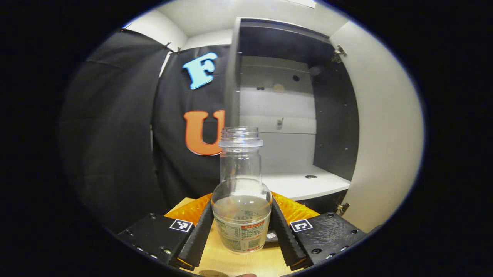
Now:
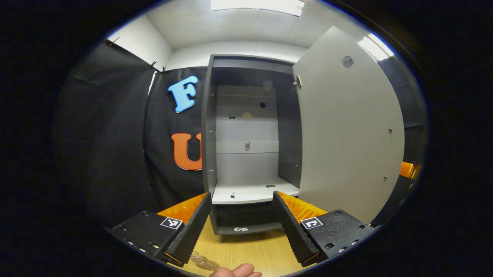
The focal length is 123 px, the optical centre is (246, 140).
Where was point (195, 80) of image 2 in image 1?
[214, 56]
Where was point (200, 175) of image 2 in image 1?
[216, 162]
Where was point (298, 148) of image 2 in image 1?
[346, 125]
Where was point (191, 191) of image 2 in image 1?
[204, 181]
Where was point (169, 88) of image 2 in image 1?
[184, 65]
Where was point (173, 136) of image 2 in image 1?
[186, 114]
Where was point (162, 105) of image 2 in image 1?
[175, 83]
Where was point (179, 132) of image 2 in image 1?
[193, 110]
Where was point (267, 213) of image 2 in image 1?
hidden
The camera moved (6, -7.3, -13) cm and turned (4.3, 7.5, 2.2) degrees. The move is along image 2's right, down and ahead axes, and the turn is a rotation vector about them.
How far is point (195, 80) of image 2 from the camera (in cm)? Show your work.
Same point in image 1: (214, 56)
Lens distortion: too large to triangulate
Estimated depth ≈ 81.0 cm
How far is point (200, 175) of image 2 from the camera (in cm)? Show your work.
Same point in image 1: (216, 162)
Lens distortion: too large to triangulate
Estimated depth ≈ 74.1 cm
